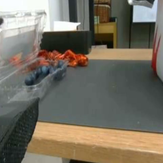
**Quick sanity check: the spot at [62, 27] more than 30 cm out from the camera?**
yes

**From the camera, how far is the lid at [14, 44]?**
32.1 cm

**Work out whether the spot at [88, 111] or the spot at [146, 35] is the more distant one.**
the spot at [146, 35]

**What is the true 3D distance from the spot at [146, 35] to the spot at [87, 7]?**
169.6 cm

**Does the spot at [82, 37] lie beyond 100 cm of the camera?**
no

**How far back from the lens is the spot at [87, 7]?**
127.2 cm

